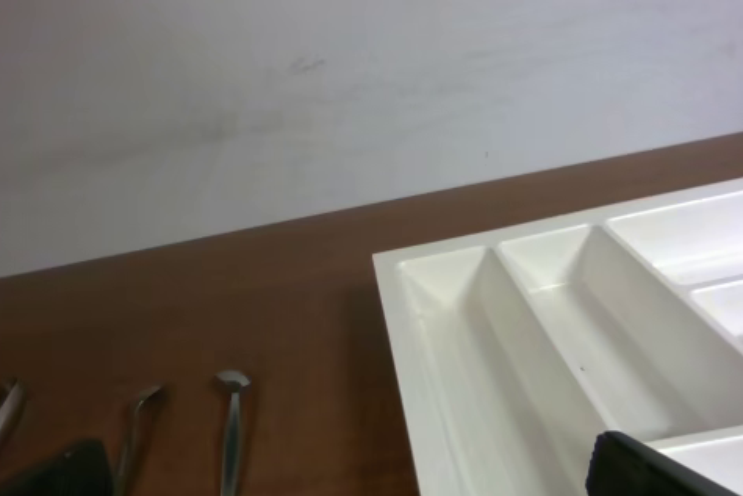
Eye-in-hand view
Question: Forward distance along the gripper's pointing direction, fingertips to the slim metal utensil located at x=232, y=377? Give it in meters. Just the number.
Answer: 0.249

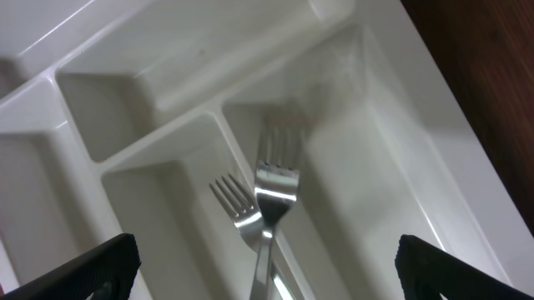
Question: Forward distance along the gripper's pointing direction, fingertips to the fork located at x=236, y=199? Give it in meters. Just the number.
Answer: 0.109

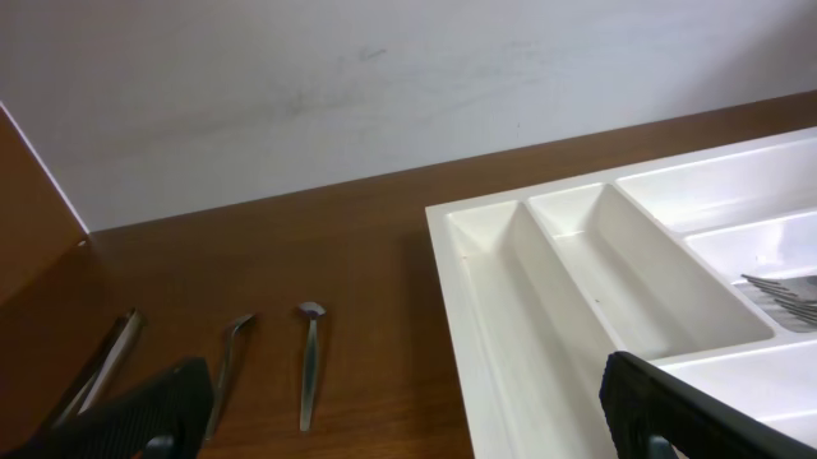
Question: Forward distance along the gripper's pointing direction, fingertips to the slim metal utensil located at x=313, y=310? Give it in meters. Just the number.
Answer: 0.244

